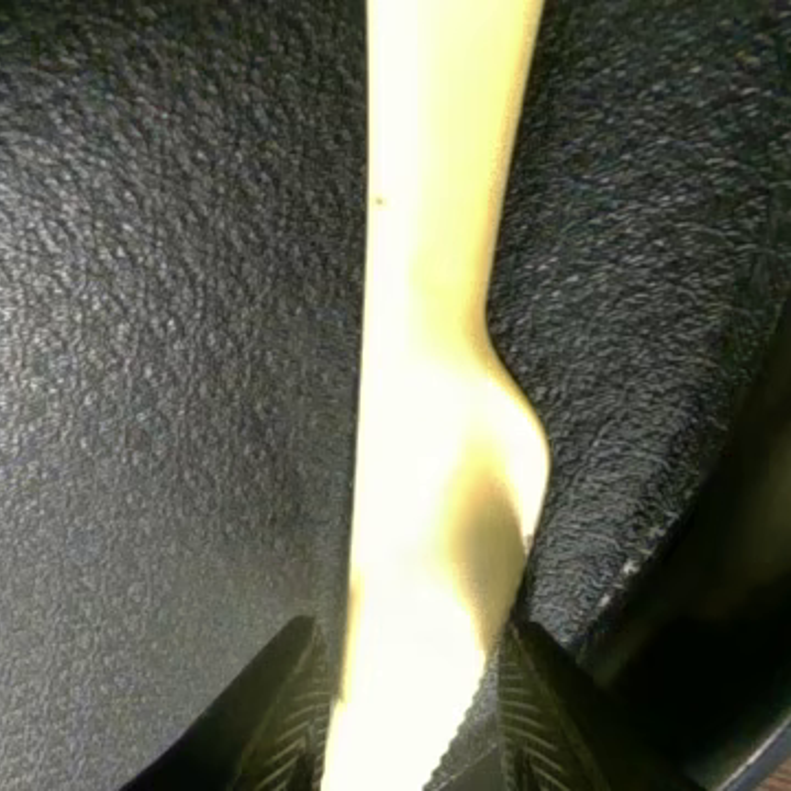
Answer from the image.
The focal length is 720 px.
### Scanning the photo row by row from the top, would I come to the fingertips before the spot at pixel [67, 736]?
Yes.

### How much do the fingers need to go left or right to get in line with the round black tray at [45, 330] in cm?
4.4 cm left.

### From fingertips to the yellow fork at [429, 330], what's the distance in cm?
4.6 cm.

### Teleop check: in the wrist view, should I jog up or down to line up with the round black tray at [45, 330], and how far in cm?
4.3 cm up.

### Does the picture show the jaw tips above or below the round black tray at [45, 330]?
Below.

